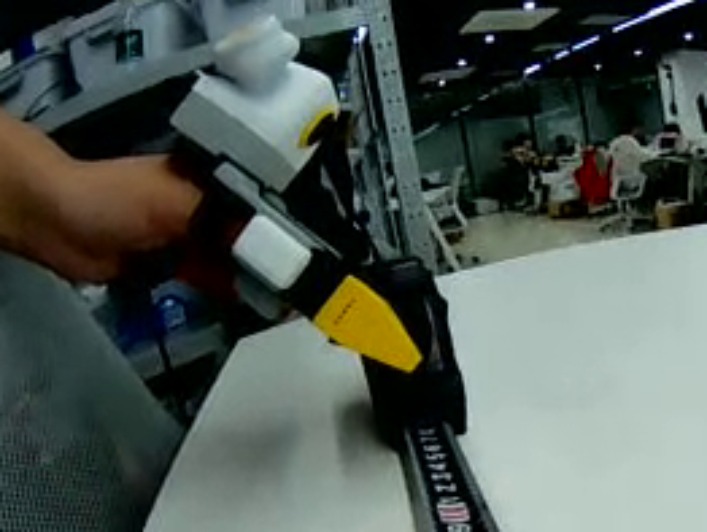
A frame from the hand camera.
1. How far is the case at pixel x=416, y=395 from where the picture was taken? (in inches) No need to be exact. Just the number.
10
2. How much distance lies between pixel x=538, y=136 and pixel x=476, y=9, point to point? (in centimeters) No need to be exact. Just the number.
165
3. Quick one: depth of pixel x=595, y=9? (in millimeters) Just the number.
5423
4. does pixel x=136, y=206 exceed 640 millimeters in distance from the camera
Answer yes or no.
no
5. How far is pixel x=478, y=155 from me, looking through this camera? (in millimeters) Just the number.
6342
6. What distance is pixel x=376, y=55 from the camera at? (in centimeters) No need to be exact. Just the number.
109
